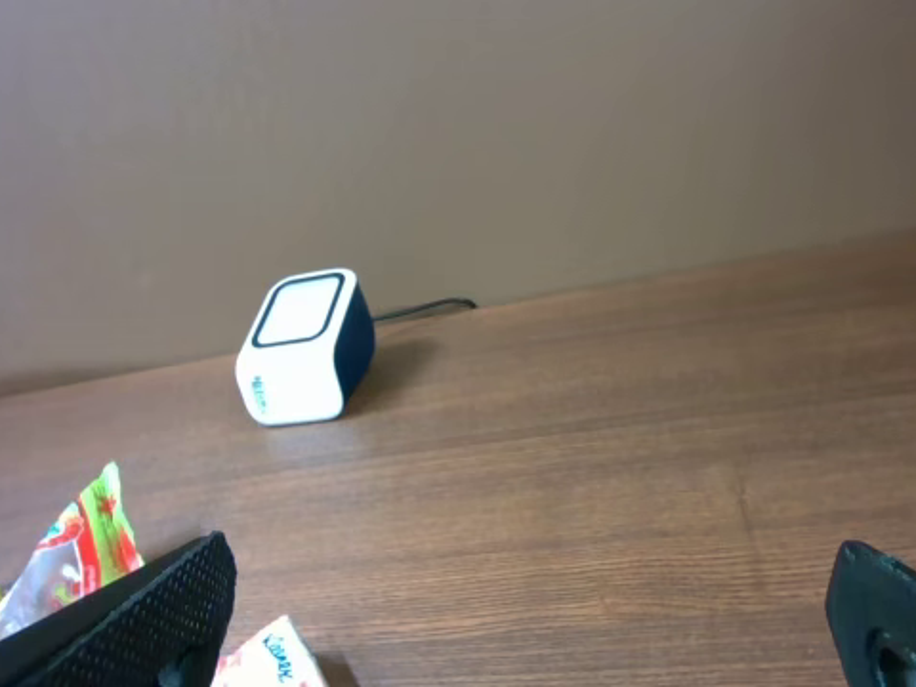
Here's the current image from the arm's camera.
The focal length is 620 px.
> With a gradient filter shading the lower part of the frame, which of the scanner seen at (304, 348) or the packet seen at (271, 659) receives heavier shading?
the packet
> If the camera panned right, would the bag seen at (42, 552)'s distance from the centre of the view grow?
yes
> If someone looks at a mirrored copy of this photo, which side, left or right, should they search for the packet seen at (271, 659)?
right
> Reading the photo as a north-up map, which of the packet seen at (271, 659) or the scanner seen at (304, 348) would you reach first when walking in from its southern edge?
the packet
